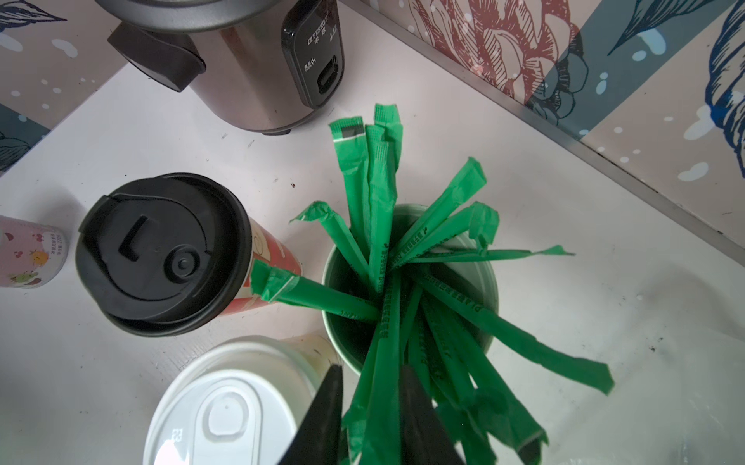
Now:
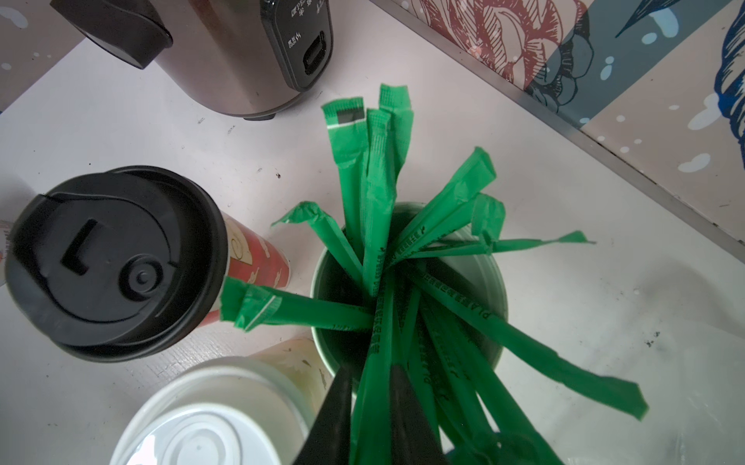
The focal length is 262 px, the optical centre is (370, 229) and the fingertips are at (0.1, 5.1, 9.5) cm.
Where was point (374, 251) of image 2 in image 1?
[378, 247]
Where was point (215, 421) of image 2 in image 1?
[240, 386]
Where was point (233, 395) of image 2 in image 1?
[256, 365]
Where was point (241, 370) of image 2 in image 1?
[262, 346]
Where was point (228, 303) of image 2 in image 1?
[256, 280]
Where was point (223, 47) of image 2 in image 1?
[247, 72]
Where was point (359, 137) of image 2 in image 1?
[360, 148]
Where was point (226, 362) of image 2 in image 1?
[249, 339]
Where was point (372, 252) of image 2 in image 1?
[377, 249]
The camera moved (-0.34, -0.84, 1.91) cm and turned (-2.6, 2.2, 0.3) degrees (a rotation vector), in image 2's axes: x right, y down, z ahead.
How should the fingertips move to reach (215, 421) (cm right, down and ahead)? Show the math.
In image 1: (240, 386)
Lens distortion: small
Corrected for the turn = (240, 386) rotated by (2.6, -2.2, -0.3) degrees = (232, 374)
Parallax in y = 374 - 421 = -47 px
Pixels from centre = 374 - 229 = 145 px
Depth = (focal length * move down - pixels from centre * move ahead) / parallax = (262 * (-0.84) - 145 * 1.91) / (-47) = (-220.08 - 276.95) / (-47) = -497.03 / (-47) = 10.6 cm
Right of the camera: about -6.3 cm
Down from the camera: about 7.3 cm
From the fingertips = (right, down, depth) - fingertips = (-6.3, 7.3, 10.6) - (0.1, 5.1, 9.5) = (-6.4, 2.2, 1.1) cm
Is that point where the fingertips would close? no
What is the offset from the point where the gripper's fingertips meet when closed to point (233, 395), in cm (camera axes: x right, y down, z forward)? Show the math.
In image 1: (256, 365)
Lens distortion: small
Corrected for the turn = (256, 365) rotated by (2.6, -2.2, -0.3) degrees = (247, 353)
Parallax in y = 353 - 395 = -42 px
Pixels from centre = 353 - 229 = 124 px
Depth = (focal length * move down - pixels from centre * move ahead) / parallax = (262 * (-0.84) - 124 * 1.91) / (-42) = (-220.08 - 236.84) / (-42) = -456.92 / (-42) = 10.9 cm
Right of the camera: about -5.7 cm
Down from the camera: about 6.5 cm
From the fingertips = (right, down, depth) - fingertips = (-5.7, 6.5, 10.9) - (0.1, 5.1, 9.5) = (-5.8, 1.4, 1.4) cm
Is that point where the fingertips would close? no
